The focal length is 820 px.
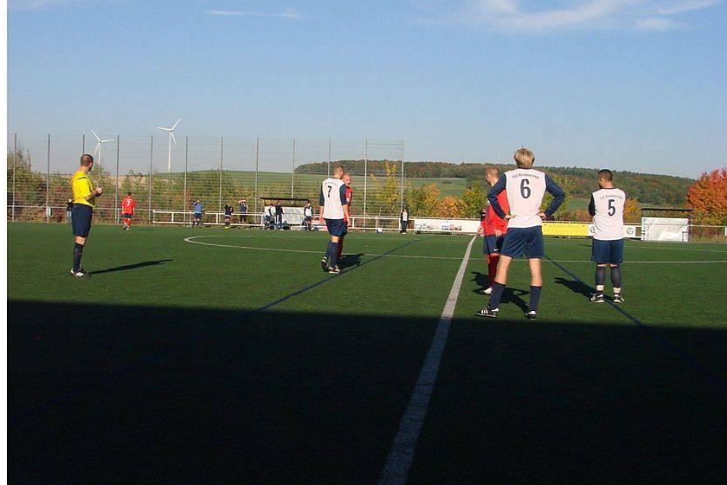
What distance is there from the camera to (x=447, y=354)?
7187 millimetres

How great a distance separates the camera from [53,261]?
1700 centimetres

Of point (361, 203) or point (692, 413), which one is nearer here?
point (692, 413)

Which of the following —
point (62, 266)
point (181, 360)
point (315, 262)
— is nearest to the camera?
point (181, 360)

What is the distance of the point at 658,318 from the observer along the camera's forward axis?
33.1 ft

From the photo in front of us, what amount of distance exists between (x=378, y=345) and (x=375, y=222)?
154 ft

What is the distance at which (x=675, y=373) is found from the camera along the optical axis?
21.7ft

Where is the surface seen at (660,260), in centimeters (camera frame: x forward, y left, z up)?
(2382, -872, -52)

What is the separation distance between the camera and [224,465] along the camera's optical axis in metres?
4.09

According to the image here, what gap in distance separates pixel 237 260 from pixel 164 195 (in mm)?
38959

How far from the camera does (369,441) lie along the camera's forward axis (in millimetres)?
4508

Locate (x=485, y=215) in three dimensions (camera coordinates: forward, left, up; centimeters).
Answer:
(1357, -204, 45)

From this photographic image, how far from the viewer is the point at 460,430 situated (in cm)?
474

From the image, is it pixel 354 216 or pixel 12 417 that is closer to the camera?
pixel 12 417

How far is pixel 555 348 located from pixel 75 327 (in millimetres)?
4788

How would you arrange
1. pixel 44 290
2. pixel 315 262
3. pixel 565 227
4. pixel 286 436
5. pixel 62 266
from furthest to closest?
pixel 565 227 → pixel 315 262 → pixel 62 266 → pixel 44 290 → pixel 286 436

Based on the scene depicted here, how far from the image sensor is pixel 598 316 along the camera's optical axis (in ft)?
33.3

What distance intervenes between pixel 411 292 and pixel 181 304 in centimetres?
364

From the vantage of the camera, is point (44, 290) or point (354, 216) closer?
point (44, 290)

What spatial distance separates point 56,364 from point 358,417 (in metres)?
2.82

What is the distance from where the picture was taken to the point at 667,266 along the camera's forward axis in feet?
68.4

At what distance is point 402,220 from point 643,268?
31218 mm

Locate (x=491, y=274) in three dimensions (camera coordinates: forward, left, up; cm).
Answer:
(1271, -199, -49)
